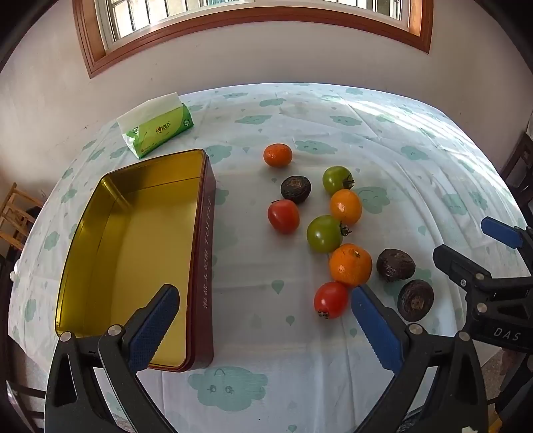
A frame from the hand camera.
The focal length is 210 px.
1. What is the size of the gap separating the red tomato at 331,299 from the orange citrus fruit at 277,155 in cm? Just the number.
16.6
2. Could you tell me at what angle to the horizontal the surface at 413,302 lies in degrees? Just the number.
30
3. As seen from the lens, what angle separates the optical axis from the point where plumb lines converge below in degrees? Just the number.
37
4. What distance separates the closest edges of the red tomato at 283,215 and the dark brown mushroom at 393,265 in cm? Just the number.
8.7
